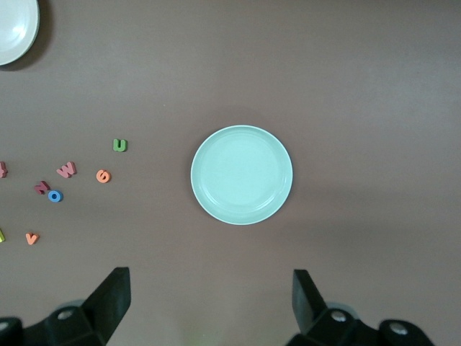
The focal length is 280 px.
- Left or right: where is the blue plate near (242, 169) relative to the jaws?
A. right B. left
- A.
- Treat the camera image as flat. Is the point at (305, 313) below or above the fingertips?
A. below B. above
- A.
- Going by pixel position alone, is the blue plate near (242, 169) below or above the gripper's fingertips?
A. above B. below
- A.
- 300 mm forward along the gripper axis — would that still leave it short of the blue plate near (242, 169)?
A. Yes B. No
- A.
